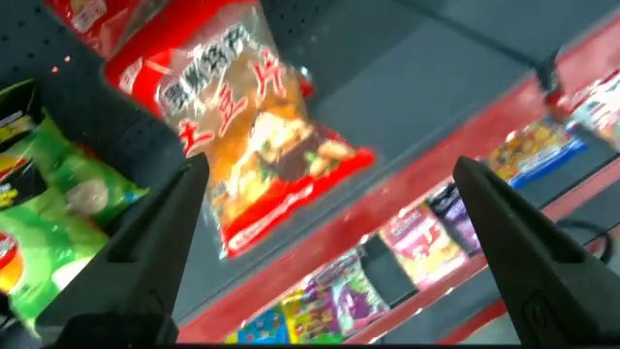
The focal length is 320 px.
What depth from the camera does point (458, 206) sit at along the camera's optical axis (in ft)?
2.095

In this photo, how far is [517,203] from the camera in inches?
3.77

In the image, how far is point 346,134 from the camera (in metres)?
0.339

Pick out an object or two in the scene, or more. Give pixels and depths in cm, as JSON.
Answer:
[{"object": "red snack bag", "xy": [258, 136], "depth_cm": 29.1}]

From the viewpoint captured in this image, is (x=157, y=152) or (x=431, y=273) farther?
(x=431, y=273)

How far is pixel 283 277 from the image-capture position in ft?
1.017

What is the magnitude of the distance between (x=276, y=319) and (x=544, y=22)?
670 millimetres

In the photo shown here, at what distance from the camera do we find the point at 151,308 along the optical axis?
0.080 meters

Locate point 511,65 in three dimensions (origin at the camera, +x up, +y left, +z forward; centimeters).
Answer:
(10.5, -18.2, 28.8)

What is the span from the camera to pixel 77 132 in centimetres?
45.1

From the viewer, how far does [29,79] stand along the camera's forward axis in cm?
39.2

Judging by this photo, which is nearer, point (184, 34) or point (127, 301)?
point (127, 301)

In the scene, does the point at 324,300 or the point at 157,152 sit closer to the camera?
the point at 157,152

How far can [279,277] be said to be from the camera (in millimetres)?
309

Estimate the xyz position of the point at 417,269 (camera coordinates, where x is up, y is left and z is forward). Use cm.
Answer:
(-17.0, -20.9, 62.7)

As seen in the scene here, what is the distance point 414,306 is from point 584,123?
47.9 cm

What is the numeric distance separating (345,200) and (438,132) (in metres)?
0.104

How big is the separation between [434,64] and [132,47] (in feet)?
1.033
